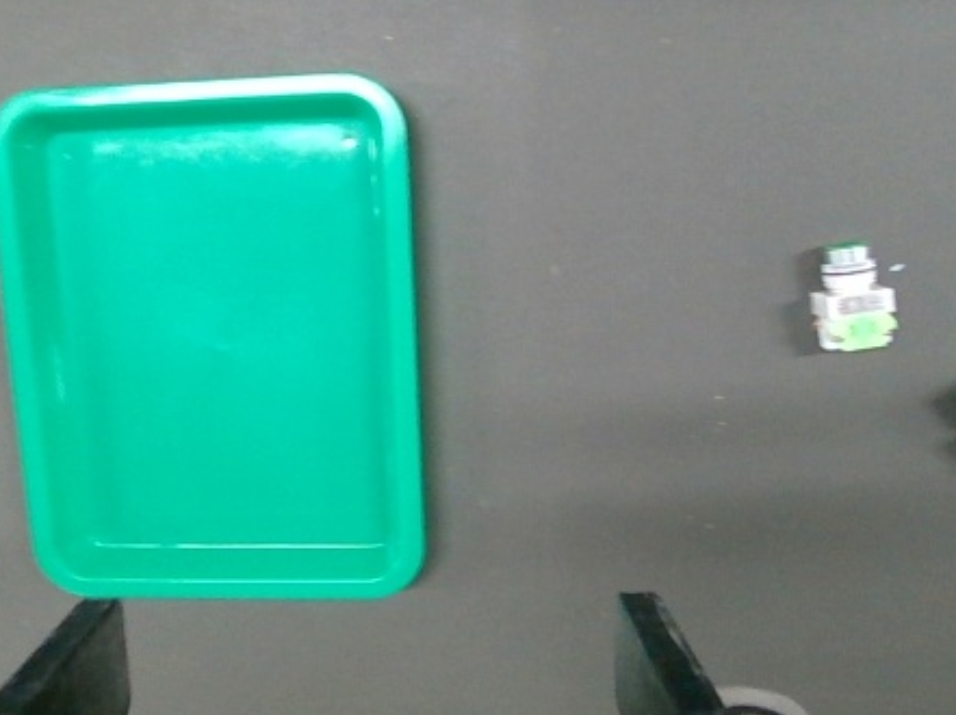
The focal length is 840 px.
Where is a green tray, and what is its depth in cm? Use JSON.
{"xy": [207, 237], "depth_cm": 54.5}
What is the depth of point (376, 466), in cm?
56.0
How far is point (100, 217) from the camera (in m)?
0.549
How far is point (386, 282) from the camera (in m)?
0.512
